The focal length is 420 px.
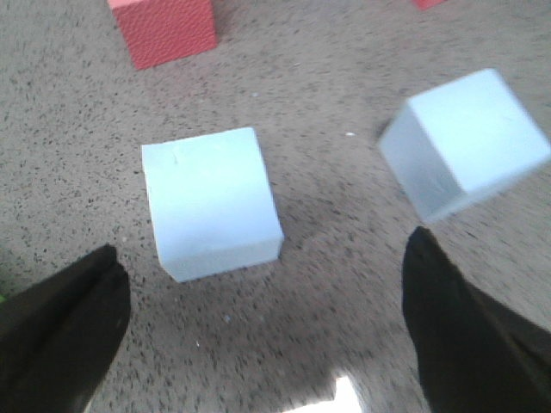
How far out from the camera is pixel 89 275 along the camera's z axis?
84 mm

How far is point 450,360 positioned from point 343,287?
0.556 ft

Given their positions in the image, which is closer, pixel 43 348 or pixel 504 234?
pixel 43 348

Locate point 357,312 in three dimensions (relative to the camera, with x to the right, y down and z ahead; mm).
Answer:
(47, 73, 247)

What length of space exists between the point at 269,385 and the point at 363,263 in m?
0.088

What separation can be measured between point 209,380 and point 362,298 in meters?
0.097

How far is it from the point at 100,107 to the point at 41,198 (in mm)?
70

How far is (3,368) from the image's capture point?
2.41 inches

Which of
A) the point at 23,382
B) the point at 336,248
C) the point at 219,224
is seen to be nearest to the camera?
the point at 23,382

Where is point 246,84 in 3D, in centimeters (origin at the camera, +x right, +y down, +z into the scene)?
(-2.1, -7.2, 29.8)

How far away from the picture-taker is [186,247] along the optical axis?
7.67 inches

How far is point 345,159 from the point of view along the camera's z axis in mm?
282

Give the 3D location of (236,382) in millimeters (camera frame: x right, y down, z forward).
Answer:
(-22, 106, 230)

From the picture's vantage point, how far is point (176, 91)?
0.959ft

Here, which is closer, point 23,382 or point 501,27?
point 23,382

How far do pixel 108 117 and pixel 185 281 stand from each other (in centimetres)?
12.3

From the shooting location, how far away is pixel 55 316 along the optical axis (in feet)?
0.241

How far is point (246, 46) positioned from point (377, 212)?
6.04 inches

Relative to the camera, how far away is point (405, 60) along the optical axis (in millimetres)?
314

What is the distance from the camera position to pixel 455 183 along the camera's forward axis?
21.9cm

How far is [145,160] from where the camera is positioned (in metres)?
0.210

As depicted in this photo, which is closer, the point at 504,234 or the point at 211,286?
the point at 211,286

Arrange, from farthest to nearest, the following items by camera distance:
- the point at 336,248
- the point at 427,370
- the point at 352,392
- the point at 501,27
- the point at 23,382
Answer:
the point at 501,27
the point at 336,248
the point at 352,392
the point at 427,370
the point at 23,382
